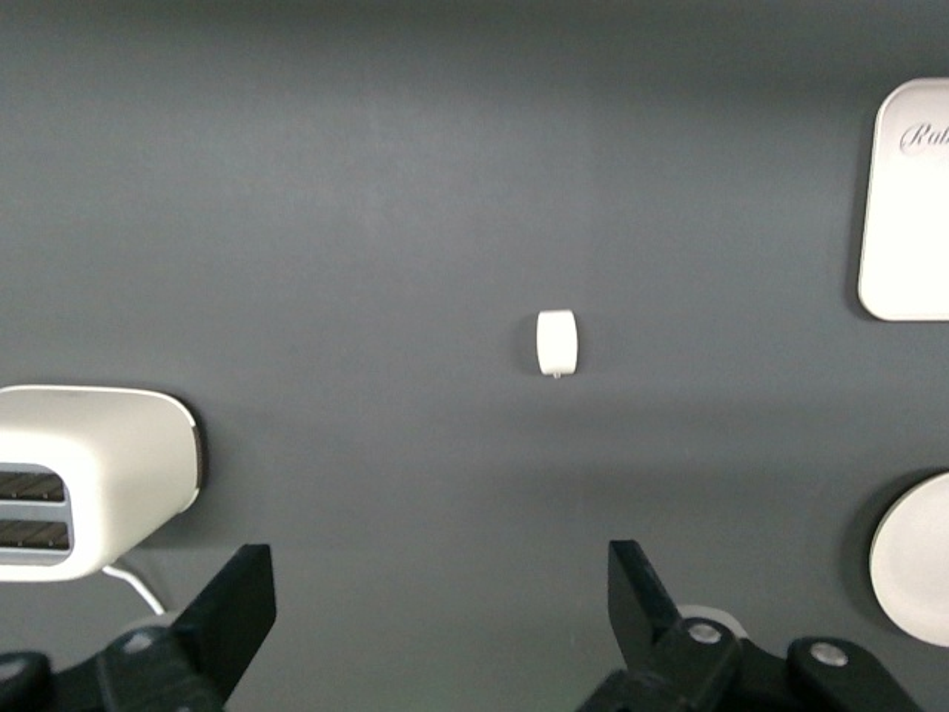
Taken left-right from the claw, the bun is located 8.3 centimetres to the right.
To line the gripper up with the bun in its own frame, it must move 4.4 centimetres up.
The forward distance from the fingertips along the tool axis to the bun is 39.8 centimetres.
